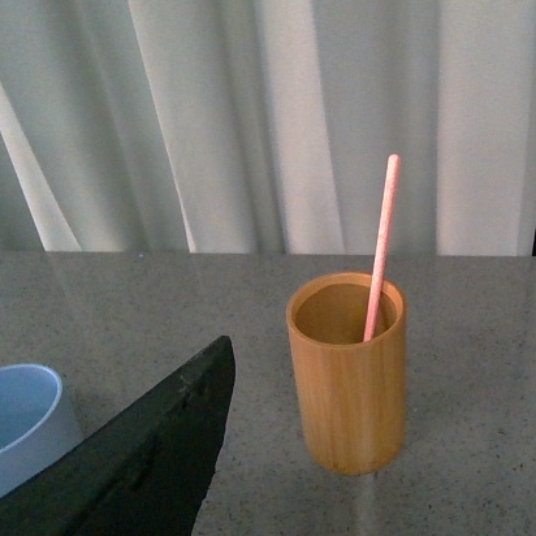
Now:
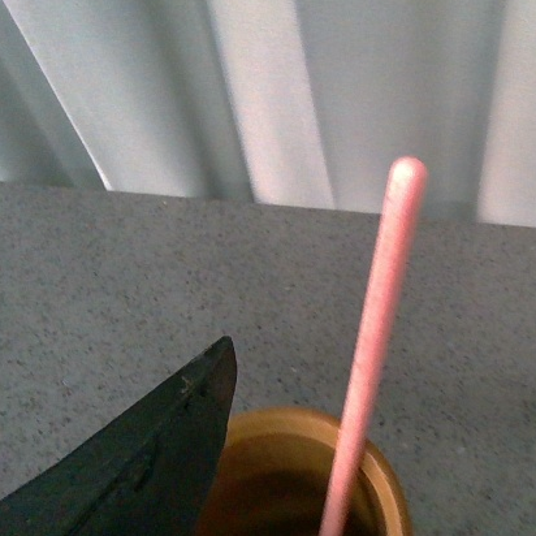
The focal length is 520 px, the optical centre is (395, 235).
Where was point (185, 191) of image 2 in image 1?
[244, 249]
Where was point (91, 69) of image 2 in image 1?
[200, 171]
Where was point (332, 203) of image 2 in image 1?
[343, 251]
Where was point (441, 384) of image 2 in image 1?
[422, 332]
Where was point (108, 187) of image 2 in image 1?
[192, 250]
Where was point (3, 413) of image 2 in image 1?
[155, 365]
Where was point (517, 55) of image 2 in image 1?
[447, 147]
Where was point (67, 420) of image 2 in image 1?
hidden
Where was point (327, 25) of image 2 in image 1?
[342, 137]
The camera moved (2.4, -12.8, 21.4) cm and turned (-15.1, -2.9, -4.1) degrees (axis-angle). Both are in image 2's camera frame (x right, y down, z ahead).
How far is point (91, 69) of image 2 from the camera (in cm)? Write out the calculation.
Same point in image 1: (200, 171)
Lens distortion: small
With the camera's turn undone = (200, 171) rotated by (15.1, 2.9, 4.1) degrees = (227, 12)
Disparity in x = 227 - 91 = 136 px
Pixels from centre = 227 - 395 = -168 px
Depth = (focal length * move right - pixels from centre * move ahead) / disparity = (520 * 2.4 - (-168) * 21.4) / 136 = (1248 - (-3595.2)) / 136 = 4843.2 / 136 = 35.6 cm
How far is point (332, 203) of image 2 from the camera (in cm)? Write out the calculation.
Same point in image 1: (343, 251)
Lens distortion: small
With the camera's turn undone = (343, 251) rotated by (15.1, 2.9, 4.1) degrees = (372, 109)
Disparity in y = 109 - 203 = -94 px
Pixels from centre = 109 - 235 = -126 px
Depth = (focal length * move down - pixels from centre * move ahead) / disparity = (520 * (-12.8) - (-126) * 21.4) / (-94) = (-6656 - (-2696.4)) / (-94) = -3959.6 / (-94) = 42.1 cm
